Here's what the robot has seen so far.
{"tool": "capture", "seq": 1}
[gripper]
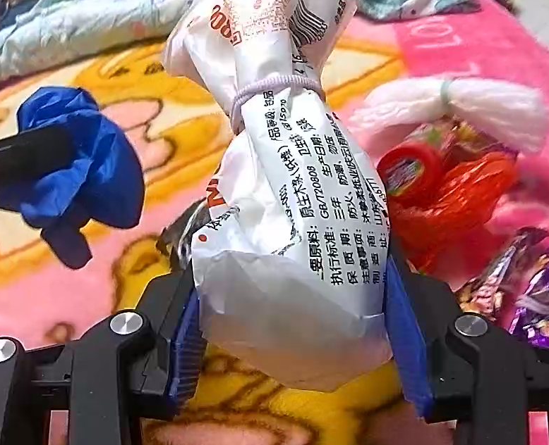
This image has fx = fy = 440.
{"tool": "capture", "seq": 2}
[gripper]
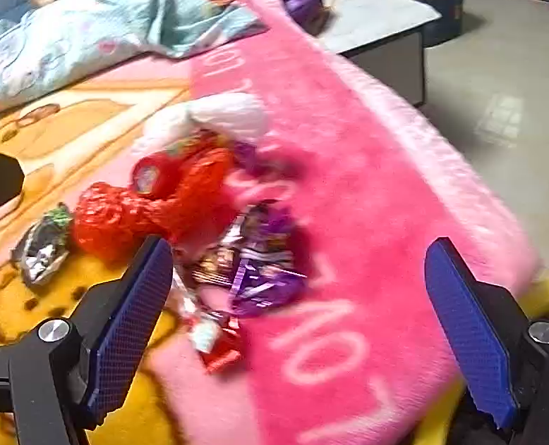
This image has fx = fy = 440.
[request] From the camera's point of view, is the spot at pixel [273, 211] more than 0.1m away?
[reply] Yes
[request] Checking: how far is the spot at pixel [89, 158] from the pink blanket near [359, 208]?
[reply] 0.292m
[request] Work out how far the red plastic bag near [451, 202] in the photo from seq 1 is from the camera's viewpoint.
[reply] 0.210m
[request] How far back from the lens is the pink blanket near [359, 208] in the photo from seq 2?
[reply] 0.308m
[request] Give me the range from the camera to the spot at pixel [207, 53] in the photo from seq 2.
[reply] 0.553m
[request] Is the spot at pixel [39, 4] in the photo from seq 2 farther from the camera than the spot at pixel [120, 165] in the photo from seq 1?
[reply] Yes
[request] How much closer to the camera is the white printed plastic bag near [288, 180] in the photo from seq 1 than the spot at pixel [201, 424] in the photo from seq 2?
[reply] 0.112m
